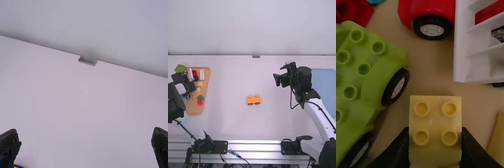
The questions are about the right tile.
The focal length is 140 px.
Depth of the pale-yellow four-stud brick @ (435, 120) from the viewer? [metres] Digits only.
0.084
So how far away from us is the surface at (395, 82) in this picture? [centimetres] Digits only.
8.3
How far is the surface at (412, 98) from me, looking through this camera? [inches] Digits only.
3.5
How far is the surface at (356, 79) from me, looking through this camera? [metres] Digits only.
0.088
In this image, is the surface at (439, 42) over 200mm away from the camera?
no
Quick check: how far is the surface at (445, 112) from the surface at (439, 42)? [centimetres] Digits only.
5.7
